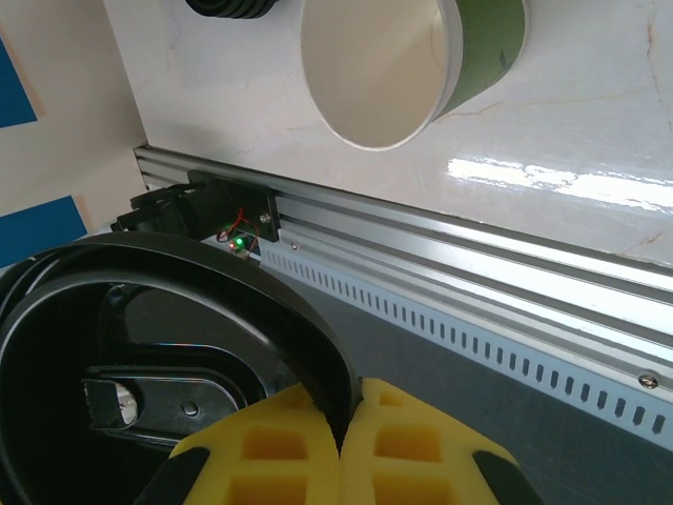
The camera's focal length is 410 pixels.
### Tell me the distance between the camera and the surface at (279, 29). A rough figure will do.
368 mm.

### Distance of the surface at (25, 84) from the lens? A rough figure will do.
615 mm.

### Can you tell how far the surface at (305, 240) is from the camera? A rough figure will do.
480 mm.

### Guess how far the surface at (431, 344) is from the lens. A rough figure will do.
405 mm.

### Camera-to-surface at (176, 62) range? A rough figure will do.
517 mm.

